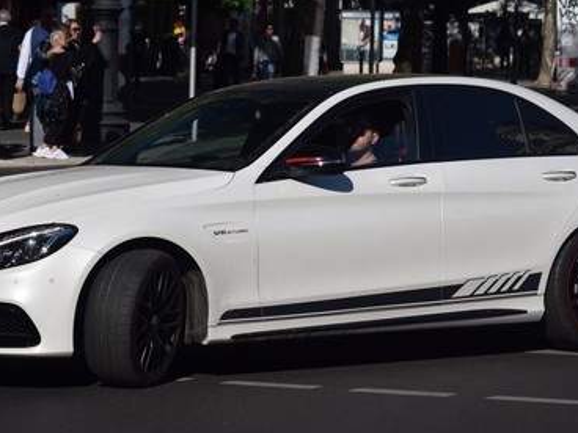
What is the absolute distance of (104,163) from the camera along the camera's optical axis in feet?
34.7

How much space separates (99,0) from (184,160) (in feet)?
58.0

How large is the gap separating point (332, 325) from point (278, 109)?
3.64 ft

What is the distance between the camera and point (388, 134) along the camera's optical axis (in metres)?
10.4

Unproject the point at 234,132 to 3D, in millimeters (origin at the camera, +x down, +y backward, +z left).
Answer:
(-410, -10219, 265)

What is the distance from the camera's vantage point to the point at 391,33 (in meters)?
74.9

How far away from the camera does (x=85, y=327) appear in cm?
928

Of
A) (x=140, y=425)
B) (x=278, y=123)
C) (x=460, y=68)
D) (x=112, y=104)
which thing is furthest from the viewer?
(x=460, y=68)

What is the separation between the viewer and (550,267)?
1079cm

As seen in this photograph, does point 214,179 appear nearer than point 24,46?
Yes

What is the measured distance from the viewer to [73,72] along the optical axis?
26.9m

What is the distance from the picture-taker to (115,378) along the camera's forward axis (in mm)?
9364

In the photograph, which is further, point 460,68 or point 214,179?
point 460,68

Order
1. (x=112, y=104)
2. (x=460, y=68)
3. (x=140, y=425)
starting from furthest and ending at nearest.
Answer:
1. (x=460, y=68)
2. (x=112, y=104)
3. (x=140, y=425)

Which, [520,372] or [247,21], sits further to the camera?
[247,21]

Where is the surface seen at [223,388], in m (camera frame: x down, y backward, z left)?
(0.80, -9.67, 0.30)

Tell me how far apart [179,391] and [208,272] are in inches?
22.2

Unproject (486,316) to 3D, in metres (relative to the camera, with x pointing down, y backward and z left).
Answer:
(0.50, -10.60, -0.99)

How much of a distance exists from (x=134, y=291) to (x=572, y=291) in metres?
2.67

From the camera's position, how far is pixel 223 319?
972cm

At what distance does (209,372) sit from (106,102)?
59.8 ft

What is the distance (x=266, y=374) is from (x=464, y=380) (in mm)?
955

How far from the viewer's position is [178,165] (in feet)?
33.3
